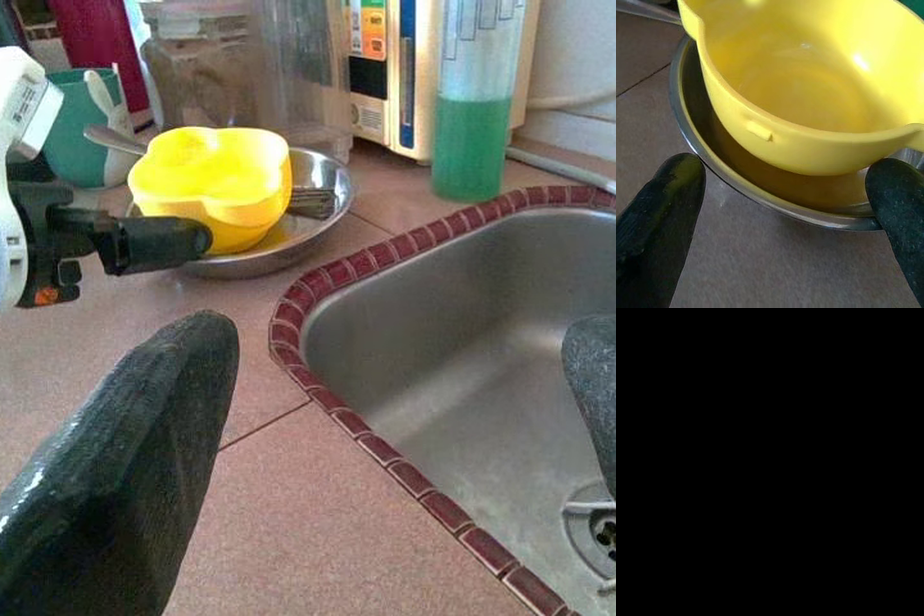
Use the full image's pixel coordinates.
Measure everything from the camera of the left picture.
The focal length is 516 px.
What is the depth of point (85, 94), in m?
0.426
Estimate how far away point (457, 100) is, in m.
0.385
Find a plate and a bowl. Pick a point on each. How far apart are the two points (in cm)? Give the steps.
Plate: at (315, 211), depth ≈ 35.8 cm
Bowl: at (214, 178), depth ≈ 34.7 cm
Difference across the image ≈ 7.0 cm
Depth difference = 35.8 − 34.7 = 1.1 cm
Straight-line distance = √(difference across the image² + depth difference²) = √(7.0² + 1.1²) = 7.1 cm
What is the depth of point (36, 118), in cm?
24.0
